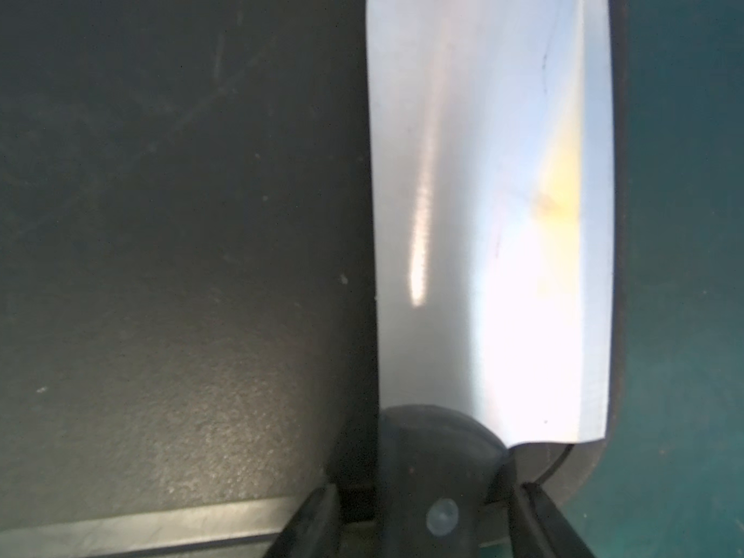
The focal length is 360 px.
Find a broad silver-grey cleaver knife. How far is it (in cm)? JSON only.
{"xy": [490, 75], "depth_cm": 9.3}
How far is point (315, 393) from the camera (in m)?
0.098
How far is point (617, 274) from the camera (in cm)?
10.8
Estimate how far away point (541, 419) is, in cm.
10.3
